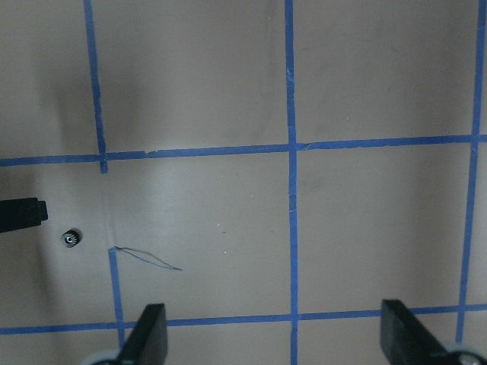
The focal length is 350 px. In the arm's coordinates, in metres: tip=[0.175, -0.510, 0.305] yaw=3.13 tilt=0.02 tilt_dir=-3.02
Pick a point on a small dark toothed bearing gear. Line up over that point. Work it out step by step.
Small dark toothed bearing gear: pixel (71, 237)
Where the gripper would land: (251, 200)
Error right in the image ≈ -0.238 m
Error up in the image ≈ -0.042 m
Image right, in the arm's axes = (cos(yaw), sin(yaw)) = (cos(3.13), sin(3.13)) = (-1.000, 0.012)
Image up, in the arm's axes = (-sin(yaw), cos(yaw)) = (-0.012, -1.000)
Move = error right * image right + error up * image up = -0.238 * (-1.000, 0.012) + (-0.042) * (-0.012, -1.000) = (0.239, 0.039) m
New position = tip + move = (0.175, -0.510) + (0.239, 0.039) = (0.414, -0.471) m
Distance to move = sqrt(0.239^2 + 0.039^2) = 0.242 m
Lined up already (within 0.02 m)? 0.242 >= 0.02, so no
